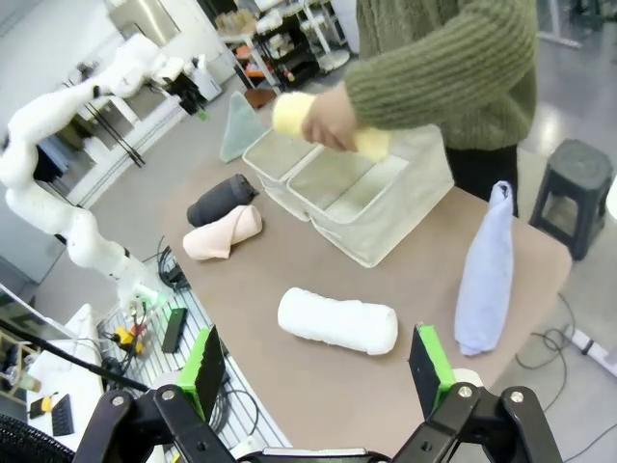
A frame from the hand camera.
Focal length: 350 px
Question: Would the white roll at x=357, y=325 make it through a 10 cm-wide passage?
Answer: Yes.

Question: What's the range from the camera to the white roll at x=357, y=325, in centimeters? Roughly is fine.
Answer: About 55 cm.

Question: how far between the grey stool at x=579, y=171 and the towel at x=483, y=304
Use centimeters. Roughly is fine.
Answer: About 106 cm.

